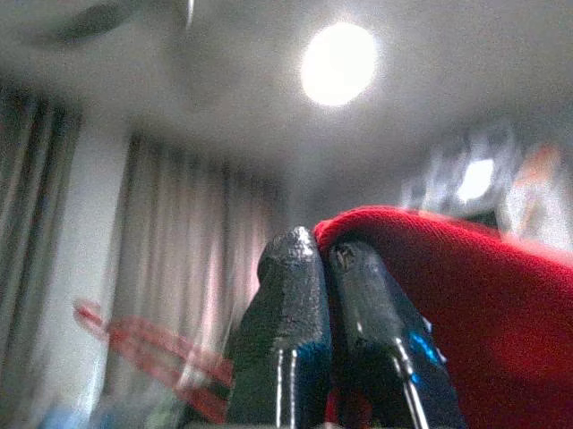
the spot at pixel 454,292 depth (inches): 4
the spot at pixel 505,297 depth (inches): 3
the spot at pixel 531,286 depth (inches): 3
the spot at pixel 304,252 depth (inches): 3
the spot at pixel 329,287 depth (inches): 3
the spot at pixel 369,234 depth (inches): 3
